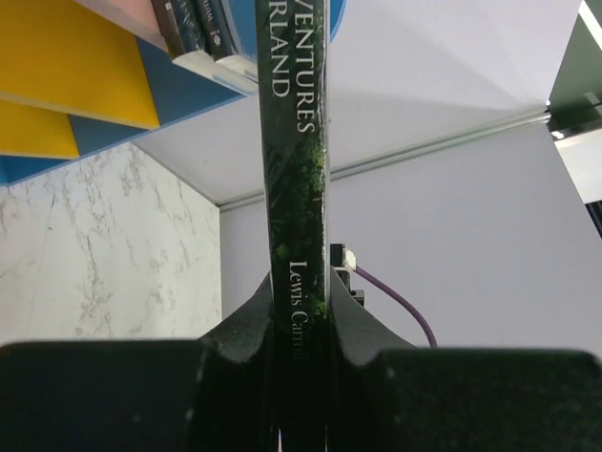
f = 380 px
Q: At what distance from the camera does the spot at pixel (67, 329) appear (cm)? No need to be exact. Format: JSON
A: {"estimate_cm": 58}
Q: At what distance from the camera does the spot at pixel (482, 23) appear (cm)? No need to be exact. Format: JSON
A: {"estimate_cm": 68}
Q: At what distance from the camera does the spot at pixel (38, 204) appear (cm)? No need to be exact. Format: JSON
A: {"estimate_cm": 59}
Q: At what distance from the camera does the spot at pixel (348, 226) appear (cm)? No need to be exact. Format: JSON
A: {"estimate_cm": 102}
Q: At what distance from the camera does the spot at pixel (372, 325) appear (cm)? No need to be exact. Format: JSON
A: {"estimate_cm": 9}
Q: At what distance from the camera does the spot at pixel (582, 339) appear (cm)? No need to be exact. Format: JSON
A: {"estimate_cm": 76}
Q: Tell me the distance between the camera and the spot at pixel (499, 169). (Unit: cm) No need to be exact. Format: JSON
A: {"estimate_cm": 94}
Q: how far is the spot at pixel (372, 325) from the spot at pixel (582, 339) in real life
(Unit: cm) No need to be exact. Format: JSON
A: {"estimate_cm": 91}
